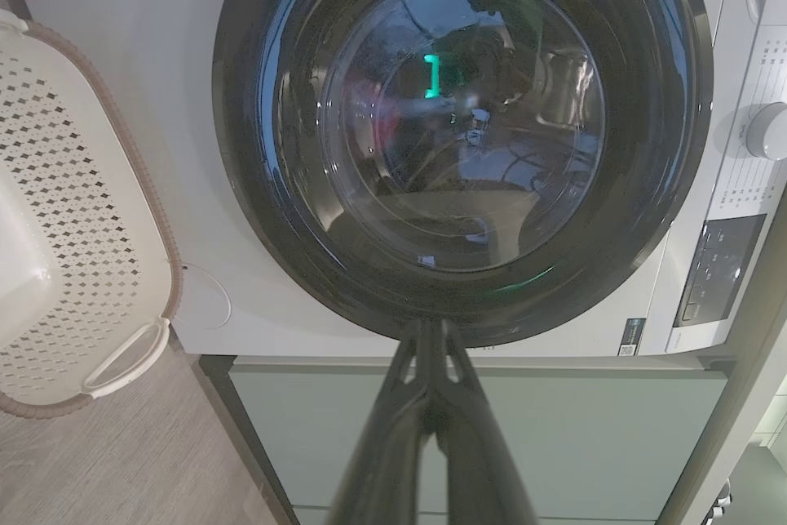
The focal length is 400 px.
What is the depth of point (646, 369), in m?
0.587
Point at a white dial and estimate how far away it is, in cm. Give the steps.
Position in the image: (775, 131)
Endpoints: (771, 160), (781, 102)
Size in pixels = √((781 - 771)² + (160 - 102)²) = 59 px
Real size ≈ 5.6 cm
Distance from the camera = focal length × real size / size in pixels = 400 × 5.6 / 59 = 38.0 cm
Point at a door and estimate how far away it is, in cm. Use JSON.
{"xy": [288, 243], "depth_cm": 46.2}
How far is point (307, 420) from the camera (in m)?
0.695
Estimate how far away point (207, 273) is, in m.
0.547
